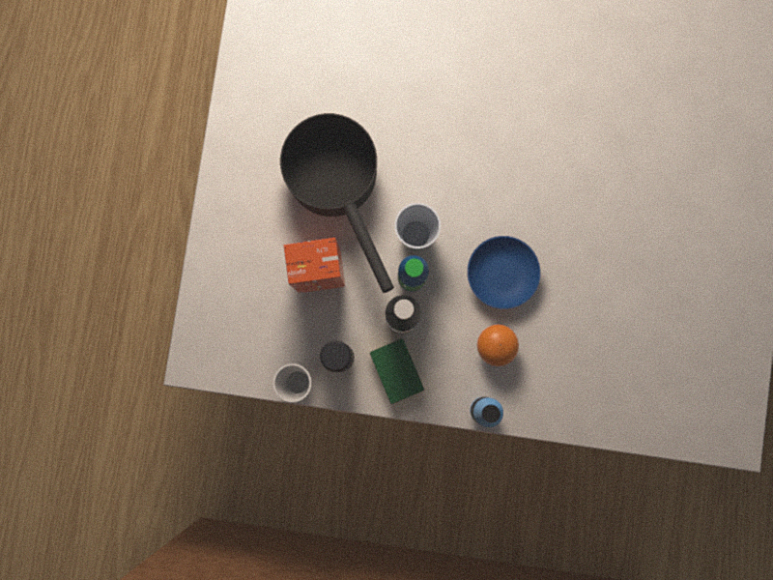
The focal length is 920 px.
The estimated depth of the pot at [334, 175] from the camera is 1.69 metres.
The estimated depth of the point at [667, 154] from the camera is 1.70 metres.
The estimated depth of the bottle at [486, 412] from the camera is 1.53 metres.
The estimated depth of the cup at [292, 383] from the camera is 1.66 metres.
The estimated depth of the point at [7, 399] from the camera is 2.30 metres.
